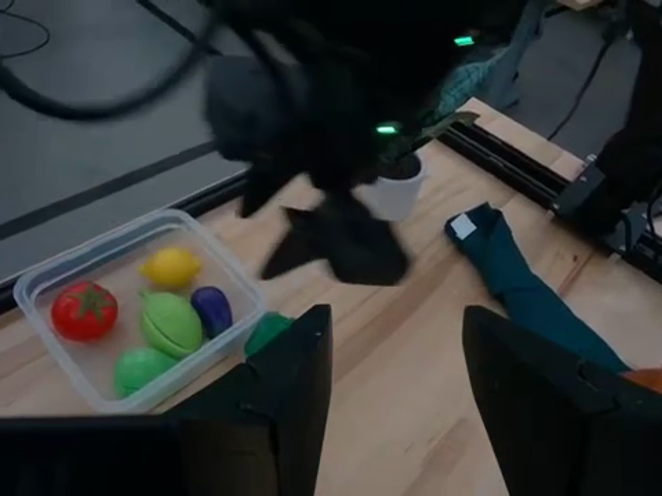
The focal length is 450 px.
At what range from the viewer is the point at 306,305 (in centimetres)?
51.2

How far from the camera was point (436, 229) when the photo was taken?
24.57 inches

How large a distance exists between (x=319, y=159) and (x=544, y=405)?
0.638 ft

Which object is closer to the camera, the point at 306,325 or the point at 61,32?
the point at 306,325

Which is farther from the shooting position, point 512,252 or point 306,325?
point 512,252

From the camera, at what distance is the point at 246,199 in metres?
0.342

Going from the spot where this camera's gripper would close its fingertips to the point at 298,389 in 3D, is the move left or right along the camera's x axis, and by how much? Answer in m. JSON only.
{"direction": "left", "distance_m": 0.022}

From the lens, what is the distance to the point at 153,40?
8.711ft

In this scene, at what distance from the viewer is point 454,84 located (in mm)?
509

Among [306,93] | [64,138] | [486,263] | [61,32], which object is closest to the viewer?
[306,93]

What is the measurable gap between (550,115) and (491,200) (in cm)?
260.0

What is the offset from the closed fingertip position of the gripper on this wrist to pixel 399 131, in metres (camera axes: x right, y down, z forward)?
(0.022, -0.087, 0.146)

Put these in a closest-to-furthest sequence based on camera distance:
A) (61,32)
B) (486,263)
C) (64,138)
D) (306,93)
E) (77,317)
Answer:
(306,93) → (77,317) → (486,263) → (64,138) → (61,32)

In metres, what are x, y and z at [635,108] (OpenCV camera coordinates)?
(0.347, -0.160, 0.486)

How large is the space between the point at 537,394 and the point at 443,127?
1.572ft

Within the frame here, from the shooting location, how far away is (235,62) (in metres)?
0.220

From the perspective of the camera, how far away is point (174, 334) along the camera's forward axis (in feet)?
1.385

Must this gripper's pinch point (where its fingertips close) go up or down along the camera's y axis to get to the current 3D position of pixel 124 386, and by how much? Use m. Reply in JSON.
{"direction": "down", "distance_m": 0.098}

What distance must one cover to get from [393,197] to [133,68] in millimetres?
2337

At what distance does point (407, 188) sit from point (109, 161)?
66.56 inches

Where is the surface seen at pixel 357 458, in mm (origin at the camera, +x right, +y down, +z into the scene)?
(25, 194, 407)

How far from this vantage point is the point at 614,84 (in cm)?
330.6

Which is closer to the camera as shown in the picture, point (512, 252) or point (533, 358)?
point (533, 358)

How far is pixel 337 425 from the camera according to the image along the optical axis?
0.424 meters

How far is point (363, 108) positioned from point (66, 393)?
376 mm

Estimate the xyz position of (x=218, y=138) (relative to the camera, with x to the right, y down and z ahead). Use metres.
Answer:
(-0.056, -0.055, 0.226)

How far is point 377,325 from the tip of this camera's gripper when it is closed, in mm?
403
